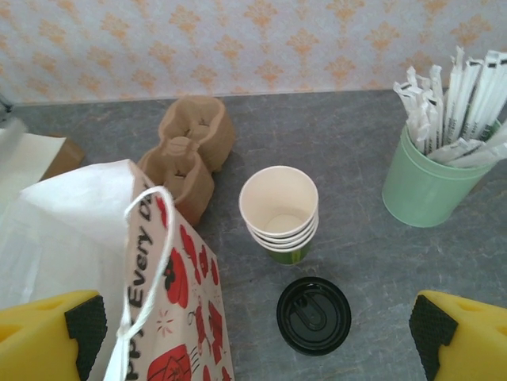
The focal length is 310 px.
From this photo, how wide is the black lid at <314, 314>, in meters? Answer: 0.090 m.
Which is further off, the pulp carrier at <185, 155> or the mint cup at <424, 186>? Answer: The pulp carrier.
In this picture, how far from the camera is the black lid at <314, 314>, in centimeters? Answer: 39.1 cm.
